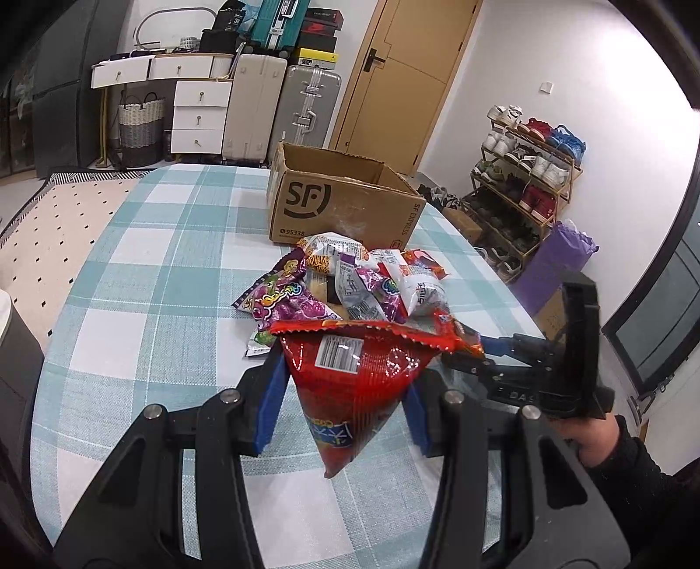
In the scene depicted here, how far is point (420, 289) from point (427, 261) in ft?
0.40

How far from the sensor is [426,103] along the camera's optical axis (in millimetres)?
2313

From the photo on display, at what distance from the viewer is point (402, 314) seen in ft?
1.06

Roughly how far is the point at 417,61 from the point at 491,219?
172.8cm

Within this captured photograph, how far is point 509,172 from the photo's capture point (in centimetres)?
171.0

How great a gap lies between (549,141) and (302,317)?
1936 mm

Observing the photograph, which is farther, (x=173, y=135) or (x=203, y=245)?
(x=173, y=135)

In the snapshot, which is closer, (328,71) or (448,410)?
(448,410)

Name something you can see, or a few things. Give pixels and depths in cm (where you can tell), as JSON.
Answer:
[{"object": "red snack bag", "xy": [363, 394], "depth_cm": 9.1}, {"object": "open cardboard box", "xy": [341, 206], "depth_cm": 38.5}, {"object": "shoe rack", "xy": [525, 175]}]

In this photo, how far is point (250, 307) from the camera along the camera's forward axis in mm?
276

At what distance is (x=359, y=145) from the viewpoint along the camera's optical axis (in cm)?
249.3

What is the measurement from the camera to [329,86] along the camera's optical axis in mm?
1552

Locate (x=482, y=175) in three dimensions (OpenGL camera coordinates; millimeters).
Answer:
(1086, 773, -1797)

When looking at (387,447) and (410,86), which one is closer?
(387,447)

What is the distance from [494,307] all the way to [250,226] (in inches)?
18.59

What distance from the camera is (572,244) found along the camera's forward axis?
46.58 inches

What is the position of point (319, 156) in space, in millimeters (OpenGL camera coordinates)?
(-48, 233, -496)

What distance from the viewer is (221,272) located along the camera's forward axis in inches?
12.90
